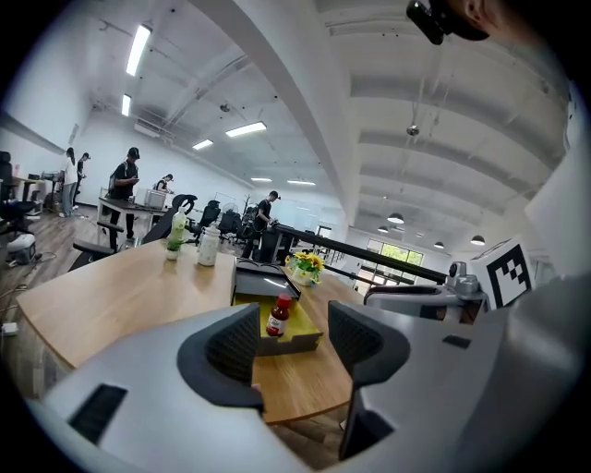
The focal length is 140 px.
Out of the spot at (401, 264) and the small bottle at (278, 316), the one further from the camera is the spot at (401, 264).
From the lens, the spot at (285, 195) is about 5.81 m away.
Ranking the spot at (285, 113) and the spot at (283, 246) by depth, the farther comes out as the spot at (285, 113).
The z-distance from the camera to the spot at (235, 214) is 4.16 m.
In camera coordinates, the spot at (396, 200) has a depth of 4.80 m.
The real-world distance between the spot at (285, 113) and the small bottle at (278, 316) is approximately 3.72 m.
